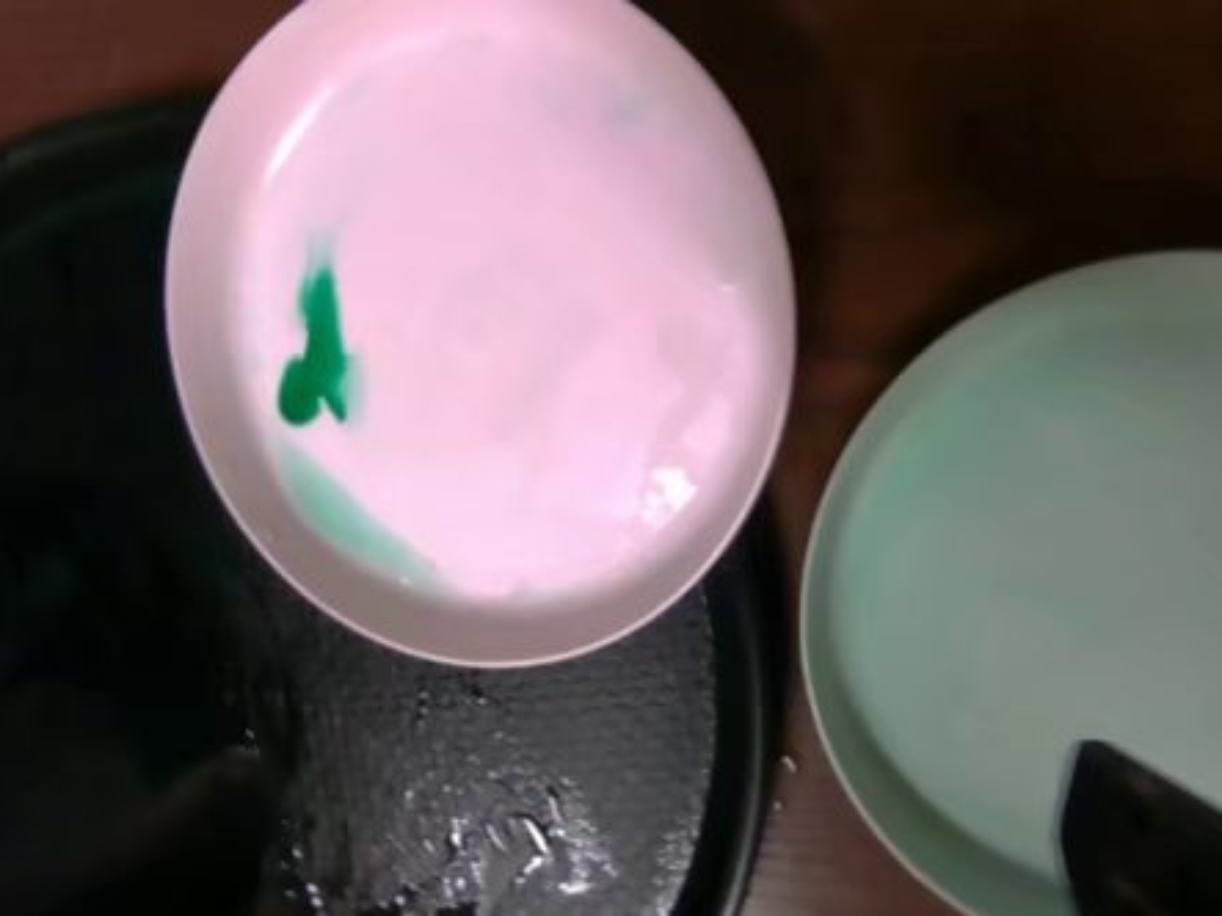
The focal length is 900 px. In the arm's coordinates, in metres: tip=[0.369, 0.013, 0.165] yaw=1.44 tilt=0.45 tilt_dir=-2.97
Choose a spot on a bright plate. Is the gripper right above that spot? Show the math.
Bright plate: pixel (1173, 542)
Spot straight below the gripper: (734, 615)
Error right in the image ≈ 0.120 m
Error up in the image ≈ 0.022 m
Image right, in the arm's axes = (cos(yaw), sin(yaw)) = (cos(1.44), sin(1.44)) = (0.130, 0.991)
Image up, in the arm's axes = (-sin(yaw), cos(yaw)) = (-0.991, 0.130)
Move = error right · image right + error up · image up = 0.120 · (0.130, 0.991) + 0.022 · (-0.991, 0.130) = (-0.006, 0.122) m
Target = tip + move = (0.369, 0.013) + (-0.006, 0.122) = (0.363, 0.135) m
Length of the move = √((-0.006)² + 0.122²) = 0.122 m
Lined up (within 0.02 m)? 0.122 ≥ 0.02, so no
